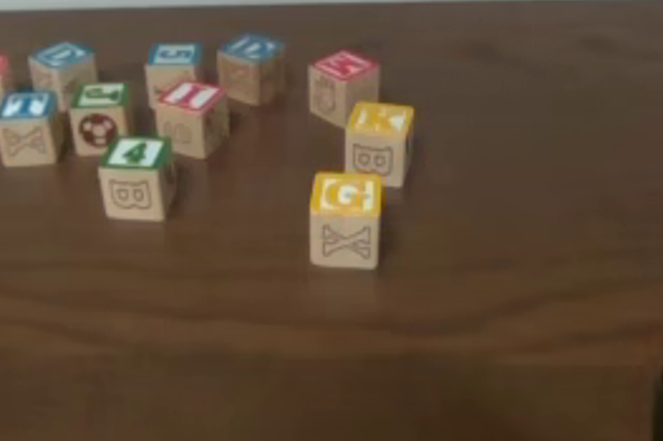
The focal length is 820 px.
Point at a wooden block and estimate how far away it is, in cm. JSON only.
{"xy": [344, 207], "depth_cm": 35.0}
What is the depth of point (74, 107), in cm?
44.2
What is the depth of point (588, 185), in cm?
40.3
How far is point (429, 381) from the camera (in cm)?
30.5
